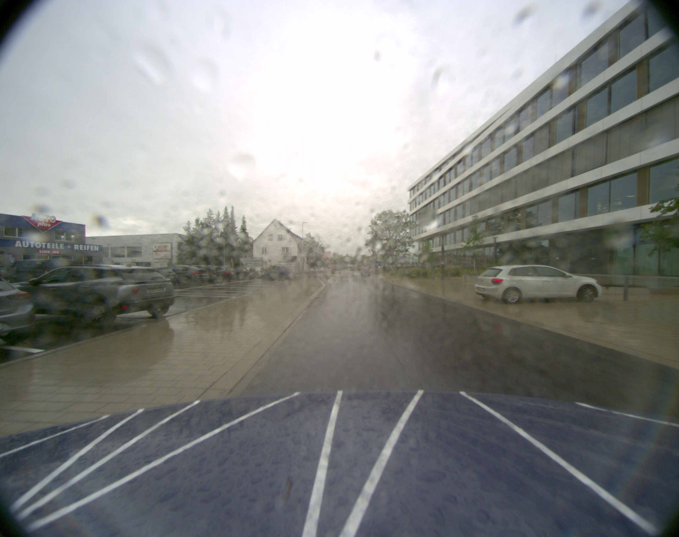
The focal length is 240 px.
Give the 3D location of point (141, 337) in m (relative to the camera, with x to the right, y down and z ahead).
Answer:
(-4.77, 1.58, 5.70)

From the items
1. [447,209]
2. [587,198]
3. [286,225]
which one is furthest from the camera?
[286,225]

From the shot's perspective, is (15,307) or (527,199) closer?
(15,307)

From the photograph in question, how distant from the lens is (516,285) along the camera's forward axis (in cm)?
863

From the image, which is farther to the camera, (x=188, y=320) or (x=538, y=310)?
(x=538, y=310)

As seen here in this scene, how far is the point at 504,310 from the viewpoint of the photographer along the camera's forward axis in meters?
8.48

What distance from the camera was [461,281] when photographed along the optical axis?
23654 millimetres

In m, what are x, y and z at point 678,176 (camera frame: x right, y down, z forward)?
(16.99, -4.74, 12.00)

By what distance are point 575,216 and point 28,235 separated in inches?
3064

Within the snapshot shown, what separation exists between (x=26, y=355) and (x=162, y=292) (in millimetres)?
2653

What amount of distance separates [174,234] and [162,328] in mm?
70091

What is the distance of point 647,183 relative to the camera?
18.8m

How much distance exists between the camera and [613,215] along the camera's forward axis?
67.8 ft

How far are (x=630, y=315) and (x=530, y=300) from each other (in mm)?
2347

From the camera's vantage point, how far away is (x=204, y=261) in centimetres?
5406

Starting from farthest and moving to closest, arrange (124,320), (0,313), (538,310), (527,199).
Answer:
(527,199) → (538,310) → (124,320) → (0,313)

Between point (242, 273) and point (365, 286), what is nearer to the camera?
point (242, 273)

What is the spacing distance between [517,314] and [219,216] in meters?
59.2

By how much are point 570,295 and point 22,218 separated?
60.3 metres

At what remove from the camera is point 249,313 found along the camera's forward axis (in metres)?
8.86

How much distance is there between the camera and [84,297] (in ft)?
18.8

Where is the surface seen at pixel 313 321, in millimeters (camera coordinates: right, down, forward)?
(-886, 1625, 7766)

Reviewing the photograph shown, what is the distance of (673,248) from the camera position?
38.8 ft
